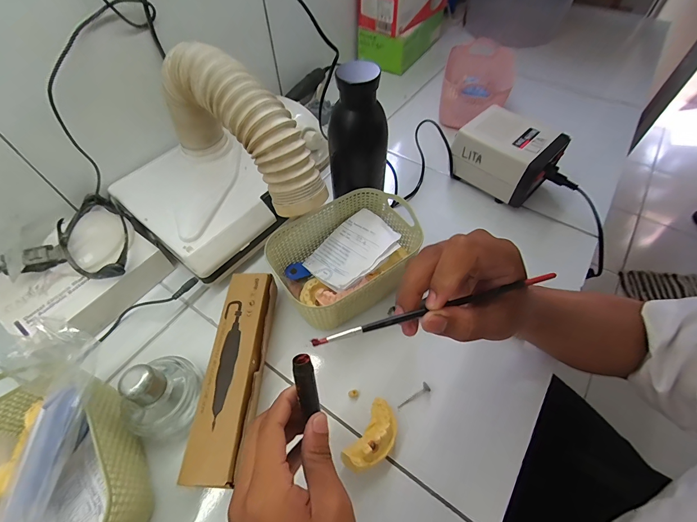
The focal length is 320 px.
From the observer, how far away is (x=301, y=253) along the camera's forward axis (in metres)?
0.426

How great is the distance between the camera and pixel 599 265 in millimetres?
477

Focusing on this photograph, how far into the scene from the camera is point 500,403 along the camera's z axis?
1.104ft

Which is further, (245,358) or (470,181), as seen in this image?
(470,181)

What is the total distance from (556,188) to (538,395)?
1.067 ft

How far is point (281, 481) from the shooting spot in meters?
0.197

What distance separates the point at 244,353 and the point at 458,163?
1.341 ft

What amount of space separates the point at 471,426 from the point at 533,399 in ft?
0.223

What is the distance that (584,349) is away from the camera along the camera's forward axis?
1.054ft

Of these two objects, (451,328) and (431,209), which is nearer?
(451,328)

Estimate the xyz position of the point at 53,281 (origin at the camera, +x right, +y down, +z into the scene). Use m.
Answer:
(-0.351, 0.024, 0.385)

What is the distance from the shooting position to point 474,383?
1.140ft

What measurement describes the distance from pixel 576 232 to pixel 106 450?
0.603 metres

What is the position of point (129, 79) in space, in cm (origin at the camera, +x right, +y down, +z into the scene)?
(-27.9, -23.1, 41.2)

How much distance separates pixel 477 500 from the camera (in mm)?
300

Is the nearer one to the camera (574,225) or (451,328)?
(451,328)

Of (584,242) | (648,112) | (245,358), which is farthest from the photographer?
(648,112)

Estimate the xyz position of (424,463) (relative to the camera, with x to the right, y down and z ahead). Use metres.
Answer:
(0.075, 0.200, 0.319)

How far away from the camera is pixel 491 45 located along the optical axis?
64.0 centimetres

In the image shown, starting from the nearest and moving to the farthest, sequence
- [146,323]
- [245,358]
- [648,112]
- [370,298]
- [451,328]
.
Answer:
[451,328]
[245,358]
[370,298]
[146,323]
[648,112]

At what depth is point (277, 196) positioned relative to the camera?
343 millimetres

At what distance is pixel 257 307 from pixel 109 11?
1.205 ft

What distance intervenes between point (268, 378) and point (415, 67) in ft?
2.459
